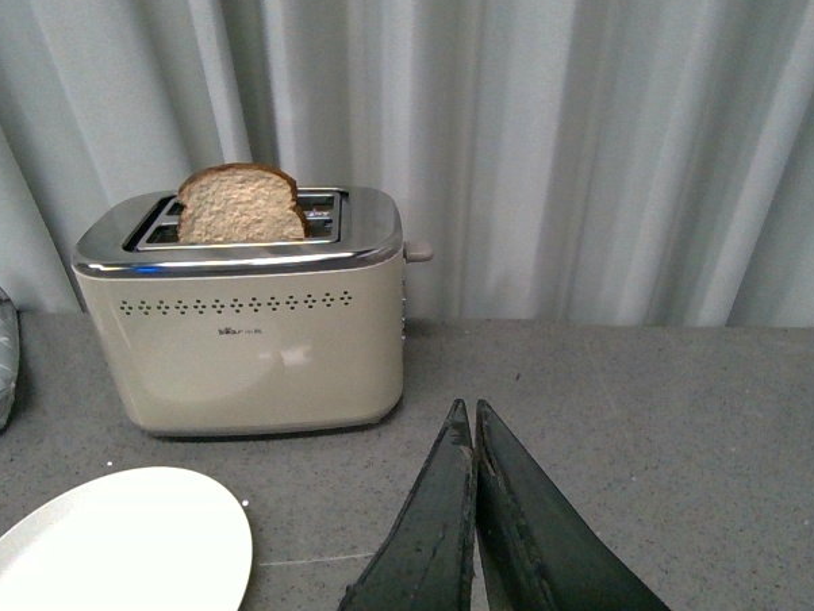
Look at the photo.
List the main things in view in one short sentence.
A cream toaster with a slice of bread in it, a white plate, a grey surface, a pale curtain, dark gripper fingers and part of a silvery object at the left edge are in view.

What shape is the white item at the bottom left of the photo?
Round and flat

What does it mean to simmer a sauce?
Cook it gently just below boiling

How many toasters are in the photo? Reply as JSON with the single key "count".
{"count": 1}

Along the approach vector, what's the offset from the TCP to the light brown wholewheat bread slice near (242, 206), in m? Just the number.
0.319

